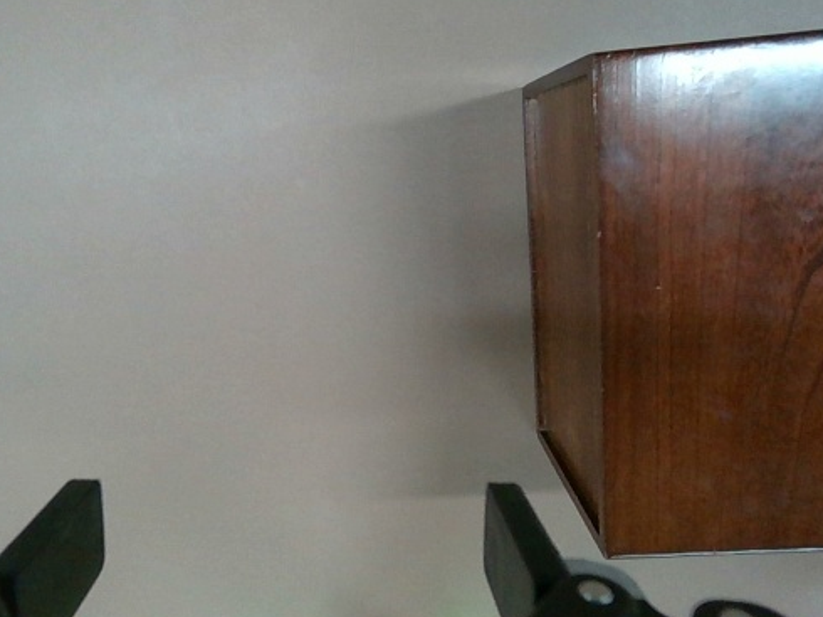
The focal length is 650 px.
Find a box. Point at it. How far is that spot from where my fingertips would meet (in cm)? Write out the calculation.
Where the fingertips would meet: pixel (293, 517), depth ≈ 16.4 cm
Box: pixel (707, 291), depth ≈ 41.7 cm
Ahead = object depth - fingertip depth = 41.7 - 16.4 = 25.3 cm
Right of the fingertips ≈ 25.1 cm
Down from the fingertips ≈ -4.9 cm
Total distance = sqrt(ahead^2 + right^2 + down^2) = sqrt(25.3^2 + 25.1^2 + (-4.9)^2) = 36.0 cm
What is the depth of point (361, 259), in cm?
64.1
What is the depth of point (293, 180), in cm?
63.3
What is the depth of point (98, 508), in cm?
18.2
